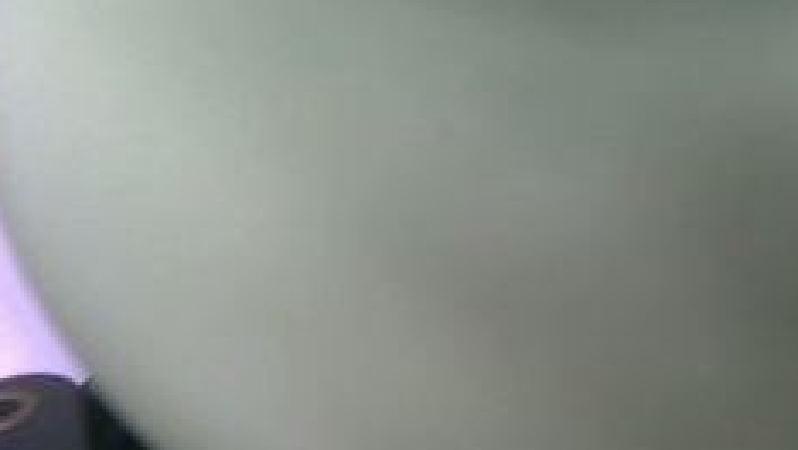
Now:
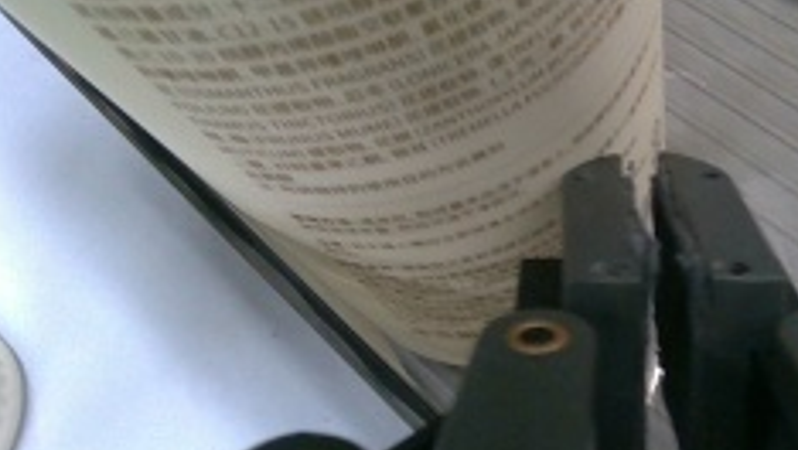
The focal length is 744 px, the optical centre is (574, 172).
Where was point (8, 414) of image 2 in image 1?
out of view
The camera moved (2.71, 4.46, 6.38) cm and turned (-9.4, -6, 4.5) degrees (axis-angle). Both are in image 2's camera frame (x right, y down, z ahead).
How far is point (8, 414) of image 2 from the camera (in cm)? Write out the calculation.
Same point in image 1: out of view, so can't triangulate
Depth ≈ 16.9 cm
